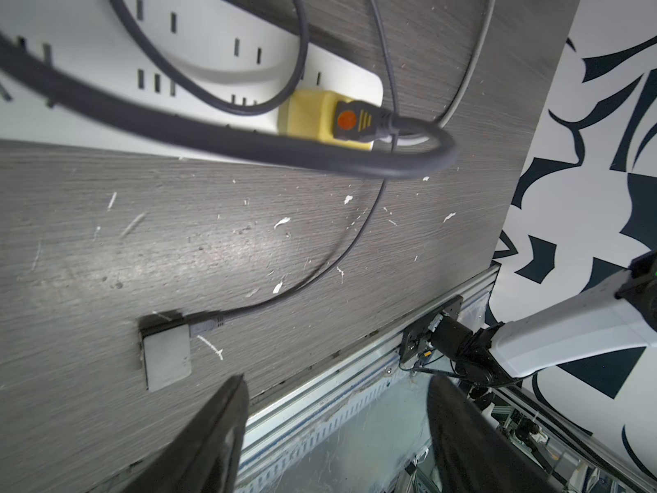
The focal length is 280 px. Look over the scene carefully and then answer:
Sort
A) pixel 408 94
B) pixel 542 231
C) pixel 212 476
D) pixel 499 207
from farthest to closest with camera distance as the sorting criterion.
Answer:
pixel 542 231 → pixel 499 207 → pixel 408 94 → pixel 212 476

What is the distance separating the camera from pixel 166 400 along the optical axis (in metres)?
0.223

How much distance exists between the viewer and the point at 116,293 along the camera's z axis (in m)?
0.171

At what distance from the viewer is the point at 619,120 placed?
0.513 metres

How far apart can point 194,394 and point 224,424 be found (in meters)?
0.193

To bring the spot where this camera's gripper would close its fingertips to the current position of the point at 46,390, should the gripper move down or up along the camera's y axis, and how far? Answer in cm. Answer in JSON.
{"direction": "down", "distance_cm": 3.2}

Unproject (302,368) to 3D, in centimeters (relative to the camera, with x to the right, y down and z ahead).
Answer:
(-2.9, 13.2, 32.4)

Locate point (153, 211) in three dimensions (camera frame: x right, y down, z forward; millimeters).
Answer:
(-106, -20, 168)

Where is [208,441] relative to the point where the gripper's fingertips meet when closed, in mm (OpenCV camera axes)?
(-31, -2, -26)

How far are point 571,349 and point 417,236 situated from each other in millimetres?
226

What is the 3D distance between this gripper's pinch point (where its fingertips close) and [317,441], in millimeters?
370

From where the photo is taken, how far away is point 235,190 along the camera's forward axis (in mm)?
195

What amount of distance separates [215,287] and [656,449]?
90.5 centimetres

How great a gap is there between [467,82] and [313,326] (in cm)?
32.5

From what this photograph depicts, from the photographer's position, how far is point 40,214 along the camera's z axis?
137 millimetres

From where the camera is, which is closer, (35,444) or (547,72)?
(35,444)

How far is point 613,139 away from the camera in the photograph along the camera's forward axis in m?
0.524

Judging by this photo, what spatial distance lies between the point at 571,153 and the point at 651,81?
14.9cm

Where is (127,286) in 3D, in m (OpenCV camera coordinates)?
(-0.125, 0.023, 0.174)

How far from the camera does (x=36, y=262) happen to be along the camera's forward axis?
0.469 ft

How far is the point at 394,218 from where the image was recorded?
0.334 m

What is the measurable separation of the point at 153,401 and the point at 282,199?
176mm

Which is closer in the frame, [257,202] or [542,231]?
[257,202]

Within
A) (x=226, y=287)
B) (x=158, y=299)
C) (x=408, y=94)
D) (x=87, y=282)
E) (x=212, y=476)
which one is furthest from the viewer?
(x=408, y=94)

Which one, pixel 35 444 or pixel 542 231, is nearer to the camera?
pixel 35 444

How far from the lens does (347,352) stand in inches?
14.72

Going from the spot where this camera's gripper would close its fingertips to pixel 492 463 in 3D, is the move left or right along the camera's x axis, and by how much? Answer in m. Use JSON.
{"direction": "right", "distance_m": 0.034}
